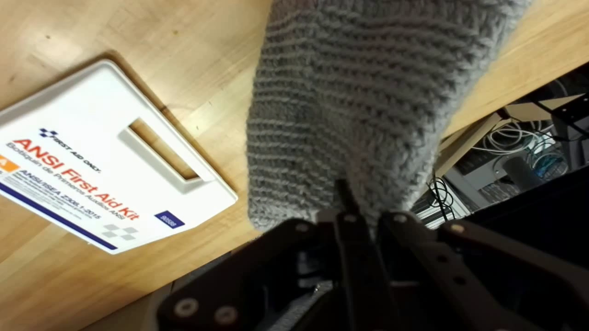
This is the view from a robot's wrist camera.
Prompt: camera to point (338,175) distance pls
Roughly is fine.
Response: 17 centimetres

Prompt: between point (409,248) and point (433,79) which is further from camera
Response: point (433,79)

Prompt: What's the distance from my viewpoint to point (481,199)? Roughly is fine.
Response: 206 centimetres

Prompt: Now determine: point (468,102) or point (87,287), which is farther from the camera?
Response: point (87,287)

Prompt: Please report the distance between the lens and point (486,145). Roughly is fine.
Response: 175 centimetres

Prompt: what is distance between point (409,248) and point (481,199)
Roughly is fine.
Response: 226 centimetres

